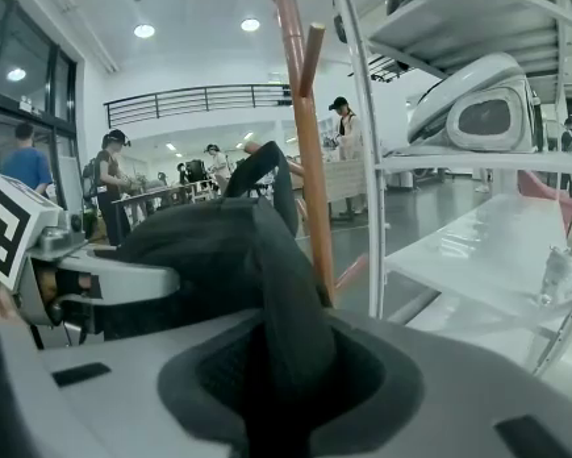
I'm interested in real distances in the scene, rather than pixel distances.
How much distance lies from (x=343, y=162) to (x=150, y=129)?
5.082 m

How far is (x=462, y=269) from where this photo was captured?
0.498m

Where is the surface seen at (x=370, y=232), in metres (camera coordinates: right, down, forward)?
(0.279, 0.014, 0.625)

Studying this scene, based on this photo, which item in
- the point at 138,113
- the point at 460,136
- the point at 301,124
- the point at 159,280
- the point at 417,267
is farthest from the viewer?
the point at 138,113

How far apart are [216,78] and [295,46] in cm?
580.7

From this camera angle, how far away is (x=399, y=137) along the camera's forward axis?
313.2cm

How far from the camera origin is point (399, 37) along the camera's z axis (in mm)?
415

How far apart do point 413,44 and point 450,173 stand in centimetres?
480.7

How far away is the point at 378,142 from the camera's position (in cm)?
52.8

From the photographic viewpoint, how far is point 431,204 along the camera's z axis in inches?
95.24

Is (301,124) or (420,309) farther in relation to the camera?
(420,309)

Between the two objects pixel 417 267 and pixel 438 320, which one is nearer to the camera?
pixel 417 267

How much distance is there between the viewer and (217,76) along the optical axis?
13.968ft

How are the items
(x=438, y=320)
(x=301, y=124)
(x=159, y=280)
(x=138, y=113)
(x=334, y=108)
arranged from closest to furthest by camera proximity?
(x=159, y=280), (x=301, y=124), (x=438, y=320), (x=334, y=108), (x=138, y=113)

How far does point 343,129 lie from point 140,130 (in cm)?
509.9

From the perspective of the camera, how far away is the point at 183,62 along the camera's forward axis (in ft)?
12.344

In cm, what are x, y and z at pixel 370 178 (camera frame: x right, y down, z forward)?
(25.8, -15.3, 56.2)

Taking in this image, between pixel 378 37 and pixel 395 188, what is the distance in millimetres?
3539

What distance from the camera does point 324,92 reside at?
4570mm

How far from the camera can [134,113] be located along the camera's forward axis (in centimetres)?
394.1

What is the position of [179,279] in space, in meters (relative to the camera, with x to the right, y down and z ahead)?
(-0.085, 0.042, 0.148)

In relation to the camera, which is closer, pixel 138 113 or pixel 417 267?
pixel 417 267

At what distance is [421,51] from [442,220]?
6.487 ft
